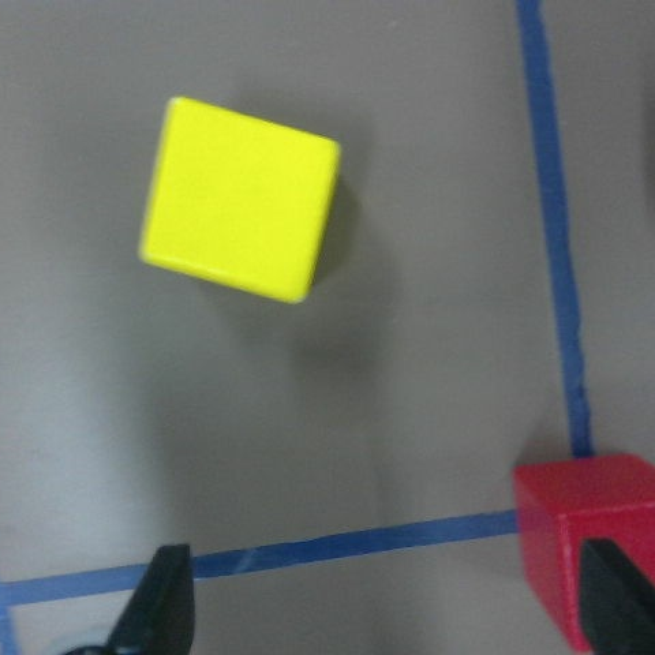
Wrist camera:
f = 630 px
The approach-axis offset between the TCP and the red block is 0.046 m.
The left-right offset of the red block with respect to the end effector is 0.081 m to the right.
